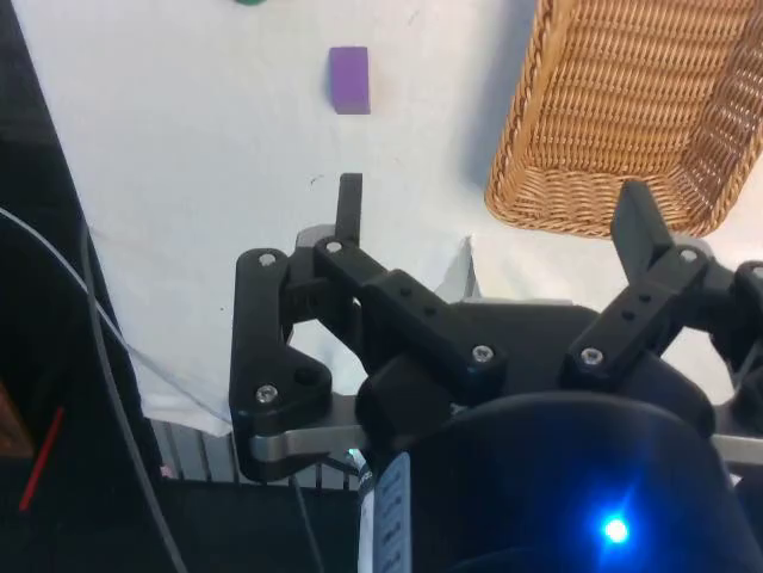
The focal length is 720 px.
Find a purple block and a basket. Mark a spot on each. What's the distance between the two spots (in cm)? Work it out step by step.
Purple block: pixel (348, 60), depth ≈ 55.9 cm
Basket: pixel (641, 90), depth ≈ 55.9 cm
Difference in the image plane ≈ 22.6 cm
Depth difference = 55.9 - 55.9 = 0.0 cm
Distance = √(difference in the image plane² + depth difference²) = √(22.6² + 0.0²) = 22.6 cm
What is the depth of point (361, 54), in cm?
55.9
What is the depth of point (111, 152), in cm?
64.6
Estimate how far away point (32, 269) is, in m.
1.368
